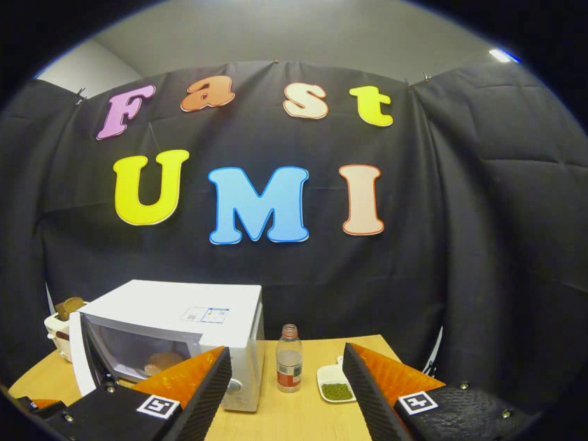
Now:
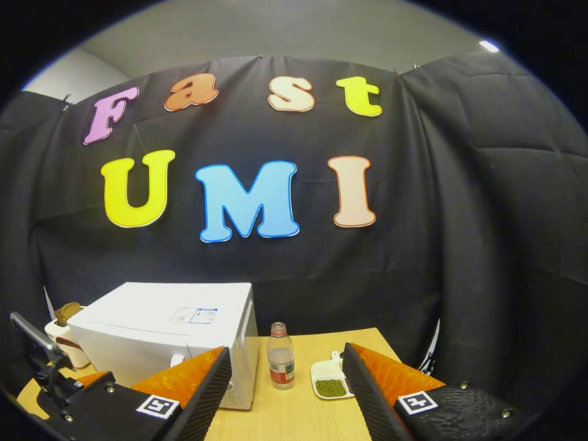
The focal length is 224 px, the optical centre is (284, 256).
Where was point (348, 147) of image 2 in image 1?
[359, 156]
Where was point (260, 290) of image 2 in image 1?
[268, 293]
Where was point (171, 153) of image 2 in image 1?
[185, 153]
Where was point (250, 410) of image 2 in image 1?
[255, 412]
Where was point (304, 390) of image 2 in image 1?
[310, 394]
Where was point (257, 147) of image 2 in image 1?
[271, 152]
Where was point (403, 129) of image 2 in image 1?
[413, 140]
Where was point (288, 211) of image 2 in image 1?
[299, 216]
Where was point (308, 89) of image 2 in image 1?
[322, 96]
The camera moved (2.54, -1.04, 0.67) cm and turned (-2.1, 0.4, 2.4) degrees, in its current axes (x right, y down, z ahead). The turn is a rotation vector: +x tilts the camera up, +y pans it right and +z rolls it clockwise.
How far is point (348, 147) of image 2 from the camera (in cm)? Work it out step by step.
In image 1: (359, 156)
Lens distortion: too large to triangulate
Estimated depth ≈ 70.4 cm
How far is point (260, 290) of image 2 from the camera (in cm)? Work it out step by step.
In image 1: (268, 293)
Lens distortion: too large to triangulate
Estimated depth ≈ 76.2 cm
